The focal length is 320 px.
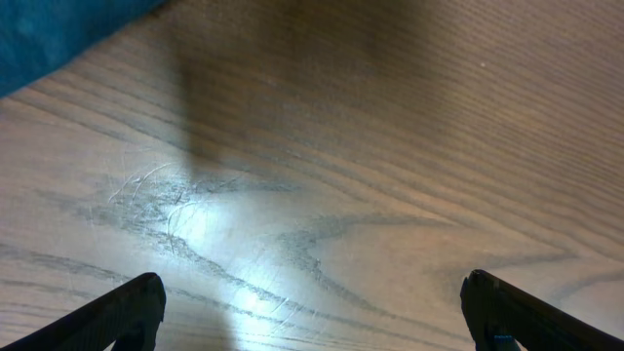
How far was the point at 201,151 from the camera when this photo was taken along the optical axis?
6.55 inches

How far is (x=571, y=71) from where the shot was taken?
201 millimetres

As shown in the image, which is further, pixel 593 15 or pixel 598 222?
pixel 598 222

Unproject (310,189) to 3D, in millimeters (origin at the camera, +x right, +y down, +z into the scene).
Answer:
(-2, 8, 184)

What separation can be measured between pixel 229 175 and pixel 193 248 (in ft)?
0.15

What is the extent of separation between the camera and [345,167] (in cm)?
18.5

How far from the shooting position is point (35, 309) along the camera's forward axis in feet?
0.55

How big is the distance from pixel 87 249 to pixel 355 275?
0.15 m

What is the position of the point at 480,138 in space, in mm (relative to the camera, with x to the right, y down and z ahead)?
(105, -24, 199)

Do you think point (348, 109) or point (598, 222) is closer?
point (348, 109)

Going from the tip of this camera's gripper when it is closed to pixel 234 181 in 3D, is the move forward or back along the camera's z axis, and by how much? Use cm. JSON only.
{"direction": "forward", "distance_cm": 7.9}

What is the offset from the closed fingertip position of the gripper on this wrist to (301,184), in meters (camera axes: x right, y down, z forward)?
(-0.006, -0.029, 0.087)

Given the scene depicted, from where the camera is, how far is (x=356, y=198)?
19.1 cm

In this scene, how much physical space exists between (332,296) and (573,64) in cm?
21.4

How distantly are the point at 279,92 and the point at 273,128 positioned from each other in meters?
0.02

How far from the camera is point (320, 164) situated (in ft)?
0.59

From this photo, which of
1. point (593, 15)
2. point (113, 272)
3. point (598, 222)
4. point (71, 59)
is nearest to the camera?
point (71, 59)

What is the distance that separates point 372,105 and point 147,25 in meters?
0.12

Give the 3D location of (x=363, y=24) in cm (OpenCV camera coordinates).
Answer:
(2.6, -8.1, 16.8)

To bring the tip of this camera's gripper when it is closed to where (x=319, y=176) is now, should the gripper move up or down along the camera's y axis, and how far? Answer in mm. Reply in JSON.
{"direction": "up", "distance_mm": 33}

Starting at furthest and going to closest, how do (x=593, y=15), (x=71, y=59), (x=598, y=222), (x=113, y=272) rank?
1. (x=598, y=222)
2. (x=593, y=15)
3. (x=113, y=272)
4. (x=71, y=59)

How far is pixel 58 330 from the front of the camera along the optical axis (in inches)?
2.37

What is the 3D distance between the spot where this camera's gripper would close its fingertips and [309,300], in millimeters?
116

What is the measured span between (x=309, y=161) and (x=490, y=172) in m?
0.12

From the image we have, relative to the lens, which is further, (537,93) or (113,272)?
(537,93)

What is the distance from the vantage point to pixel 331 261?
0.20 m

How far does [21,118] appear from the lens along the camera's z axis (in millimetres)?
146
